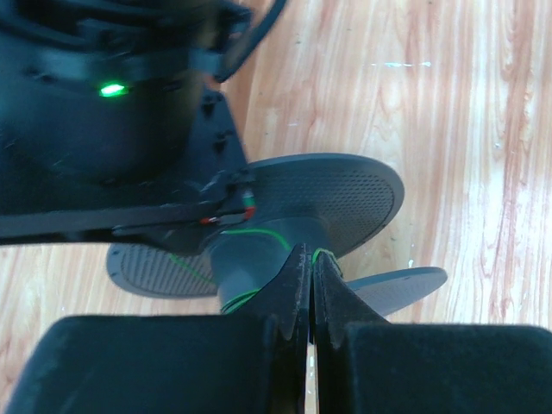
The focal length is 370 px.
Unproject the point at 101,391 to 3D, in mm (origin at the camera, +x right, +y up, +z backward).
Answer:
(-14, -15, -32)

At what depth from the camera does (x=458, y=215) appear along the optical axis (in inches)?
12.22

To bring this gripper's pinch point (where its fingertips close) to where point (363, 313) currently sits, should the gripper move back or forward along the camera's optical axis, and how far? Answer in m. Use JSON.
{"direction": "back", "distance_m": 0.066}

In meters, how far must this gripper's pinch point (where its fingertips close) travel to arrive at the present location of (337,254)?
0.141

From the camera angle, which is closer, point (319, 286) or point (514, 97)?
point (319, 286)

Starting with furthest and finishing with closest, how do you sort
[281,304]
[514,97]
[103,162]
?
[514,97] → [103,162] → [281,304]

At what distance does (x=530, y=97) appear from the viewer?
305 millimetres

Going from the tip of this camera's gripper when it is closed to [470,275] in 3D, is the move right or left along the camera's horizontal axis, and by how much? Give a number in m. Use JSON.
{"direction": "right", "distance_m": 0.150}

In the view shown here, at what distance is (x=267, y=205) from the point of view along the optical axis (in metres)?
0.213

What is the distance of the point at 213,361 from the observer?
0.032 m

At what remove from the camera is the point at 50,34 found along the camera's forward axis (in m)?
0.077

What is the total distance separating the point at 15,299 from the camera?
463mm

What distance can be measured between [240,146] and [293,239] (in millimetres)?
82

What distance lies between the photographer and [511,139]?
30.5cm

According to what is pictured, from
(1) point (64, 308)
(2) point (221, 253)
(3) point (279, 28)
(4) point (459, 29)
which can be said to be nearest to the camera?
(2) point (221, 253)

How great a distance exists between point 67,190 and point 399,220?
0.275m

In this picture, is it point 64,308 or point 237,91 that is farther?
point 64,308

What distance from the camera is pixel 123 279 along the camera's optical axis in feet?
0.769

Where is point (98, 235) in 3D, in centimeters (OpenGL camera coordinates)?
(-7.0, -1.2, -15.5)

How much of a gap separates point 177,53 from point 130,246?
0.138 meters

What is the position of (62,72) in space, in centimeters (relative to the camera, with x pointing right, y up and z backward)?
(-4.5, 2.8, -8.3)

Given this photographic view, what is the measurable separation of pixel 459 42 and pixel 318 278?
32.9cm

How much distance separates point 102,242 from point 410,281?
0.483 feet

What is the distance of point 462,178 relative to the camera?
12.38 inches

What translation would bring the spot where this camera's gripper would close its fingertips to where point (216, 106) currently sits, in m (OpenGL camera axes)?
(-0.039, 0.062, -0.010)

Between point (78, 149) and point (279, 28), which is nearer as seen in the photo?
point (78, 149)

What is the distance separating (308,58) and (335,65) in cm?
3.2
